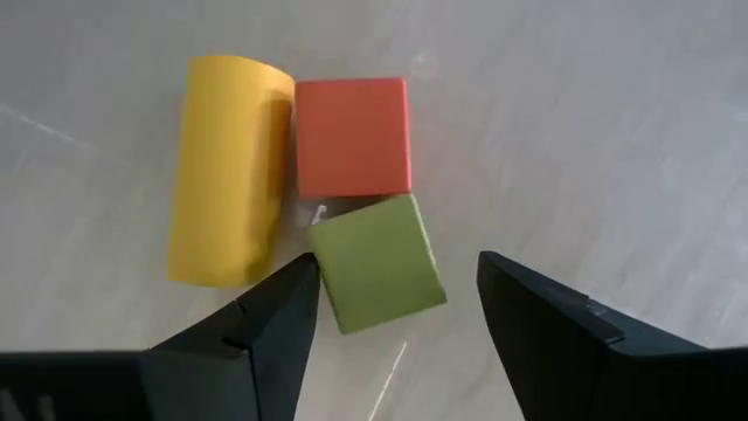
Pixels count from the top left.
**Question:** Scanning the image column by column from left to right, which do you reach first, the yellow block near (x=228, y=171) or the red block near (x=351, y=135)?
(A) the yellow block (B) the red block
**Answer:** A

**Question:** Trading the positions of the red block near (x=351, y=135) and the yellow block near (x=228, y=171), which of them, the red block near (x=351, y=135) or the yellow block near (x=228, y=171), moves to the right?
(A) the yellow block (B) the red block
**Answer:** A

